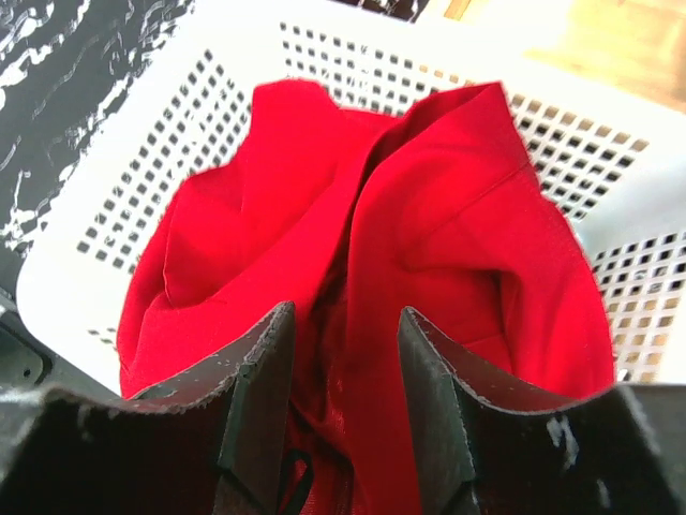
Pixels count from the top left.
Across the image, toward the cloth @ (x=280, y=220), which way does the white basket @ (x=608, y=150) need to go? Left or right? left
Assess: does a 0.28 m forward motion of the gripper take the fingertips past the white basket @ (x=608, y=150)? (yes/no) yes
